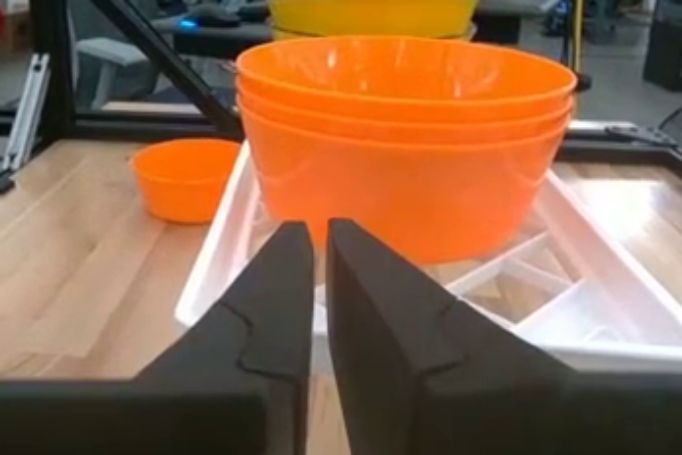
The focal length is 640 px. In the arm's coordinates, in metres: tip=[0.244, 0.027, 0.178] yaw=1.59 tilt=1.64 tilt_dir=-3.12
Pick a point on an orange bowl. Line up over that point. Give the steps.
Orange bowl: at (389, 132)
Where the gripper would land: below the picture
Error right in the picture ≈ 0.023 m
Error up in the picture ≈ 0.062 m
Picture right, in the arm's axes = (cos(yaw), sin(yaw)) = (cos(1.59), sin(1.59)) = (-0.019, 1.000)
Picture up, in the arm's axes = (-sin(yaw), cos(yaw)) = (-1.000, -0.019)
Move = error right * picture right + error up * picture up = 0.023 * (-0.019, 1.000) + 0.062 * (-1.000, -0.019) = (-0.062, 0.022) m
New position = tip + move = (0.244, 0.027) + (-0.062, 0.022) = (0.182, 0.049) m
Length of the move = sqrt((-0.062)^2 + 0.022^2) = 0.066 m
Already lined up (within 0.02 m)? 0.066 >= 0.02, so no
